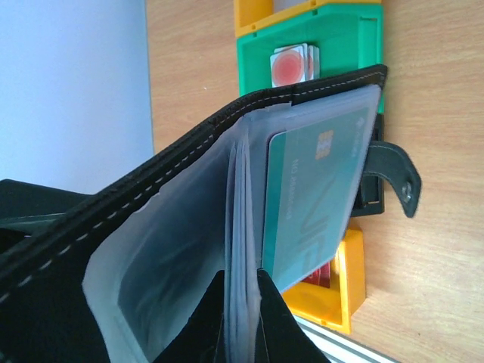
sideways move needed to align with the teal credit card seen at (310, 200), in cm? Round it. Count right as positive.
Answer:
3
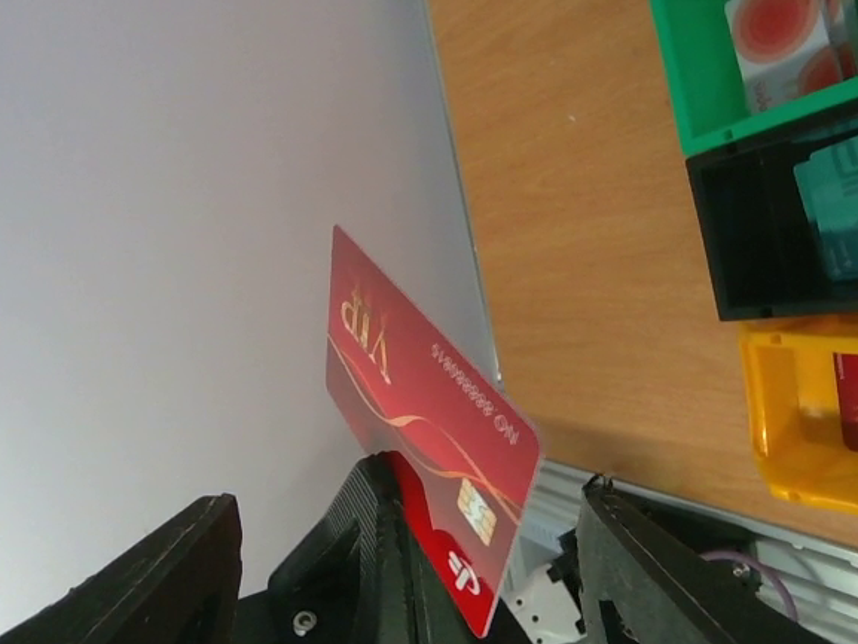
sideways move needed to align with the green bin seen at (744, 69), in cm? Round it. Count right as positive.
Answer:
23
